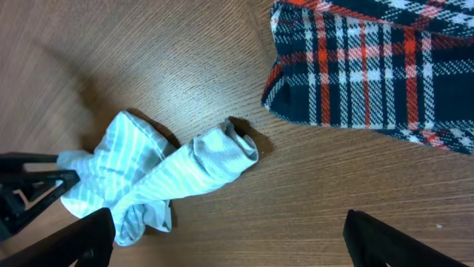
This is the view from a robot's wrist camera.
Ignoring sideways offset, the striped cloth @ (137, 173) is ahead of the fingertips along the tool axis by 13 centimetres.
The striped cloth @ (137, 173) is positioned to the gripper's left.
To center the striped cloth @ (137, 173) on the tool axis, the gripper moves 10 centimetres left and 7 centimetres down.
